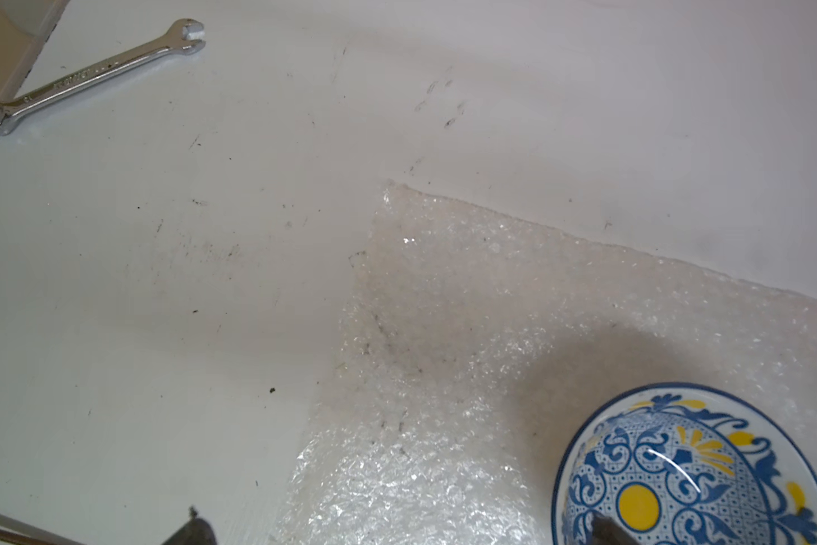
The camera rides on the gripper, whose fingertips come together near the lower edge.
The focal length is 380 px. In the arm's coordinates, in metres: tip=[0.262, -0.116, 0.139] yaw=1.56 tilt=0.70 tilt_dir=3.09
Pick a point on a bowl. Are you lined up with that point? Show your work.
Bowl: pixel (678, 462)
Going straight down, the gripper lands at: (392, 471)
Error right in the picture ≈ 0.159 m
Error up in the picture ≈ 0.007 m
Picture right, in the arm's axes = (cos(yaw), sin(yaw)) = (cos(1.56), sin(1.56)) = (0.011, 1.000)
Picture up, in the arm's axes = (-sin(yaw), cos(yaw)) = (-1.000, 0.011)
Move = error right × picture right + error up × picture up = 0.159 × (0.011, 1.000) + 0.007 × (-1.000, 0.011) = (-0.005, 0.159) m
Target = tip + move = (0.262, -0.116) + (-0.005, 0.159) = (0.257, 0.043) m
Distance to move = √((-0.005)² + 0.159²) = 0.159 m
Lined up (within 0.02 m)? 0.159 ≥ 0.02, so no
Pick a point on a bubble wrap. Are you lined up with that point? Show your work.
Bubble wrap: pixel (506, 322)
Going straight down, the gripper lands at: (392, 471)
Error right in the picture ≈ 0.071 m
Error up in the picture ≈ 0.084 m
Picture right, in the arm's axes = (cos(yaw), sin(yaw)) = (cos(1.56), sin(1.56)) = (0.011, 1.000)
Picture up, in the arm's axes = (-sin(yaw), cos(yaw)) = (-1.000, 0.011)
Move = error right × picture right + error up × picture up = 0.071 × (0.011, 1.000) + 0.084 × (-1.000, 0.011) = (-0.083, 0.072) m
Target = tip + move = (0.262, -0.116) + (-0.083, 0.072) = (0.179, -0.044) m
Distance to move = √((-0.083)² + 0.072²) = 0.110 m
Lined up (within 0.02 m)? 0.110 ≥ 0.02, so no
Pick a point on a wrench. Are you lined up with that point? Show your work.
Wrench: pixel (0, 116)
Going straight down, the gripper lands at: (392, 471)
Error right in the picture ≈ -0.284 m
Error up in the picture ≈ 0.229 m
Picture right, in the arm's axes = (cos(yaw), sin(yaw)) = (cos(1.56), sin(1.56)) = (0.011, 1.000)
Picture up, in the arm's axes = (-sin(yaw), cos(yaw)) = (-1.000, 0.011)
Move = error right × picture right + error up × picture up = -0.284 × (0.011, 1.000) + 0.229 × (-1.000, 0.011) = (-0.232, -0.281) m
Target = tip + move = (0.262, -0.116) + (-0.232, -0.281) = (0.030, -0.397) m
Distance to move = √((-0.232)² + (-0.281)²) = 0.364 m
Lined up (within 0.02 m)? 0.364 ≥ 0.02, so no
